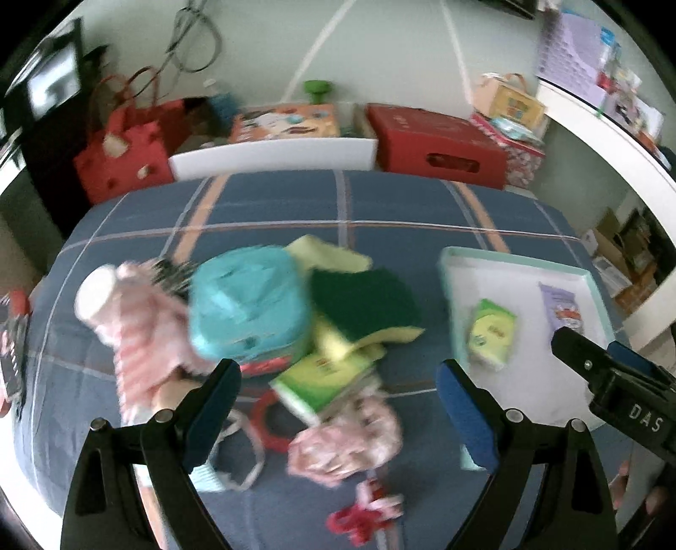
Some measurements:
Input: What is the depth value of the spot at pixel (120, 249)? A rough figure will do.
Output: About 28 centimetres.
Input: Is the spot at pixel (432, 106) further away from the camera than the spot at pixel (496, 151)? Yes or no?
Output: Yes.
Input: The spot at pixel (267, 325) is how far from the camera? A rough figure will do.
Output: About 15 centimetres.
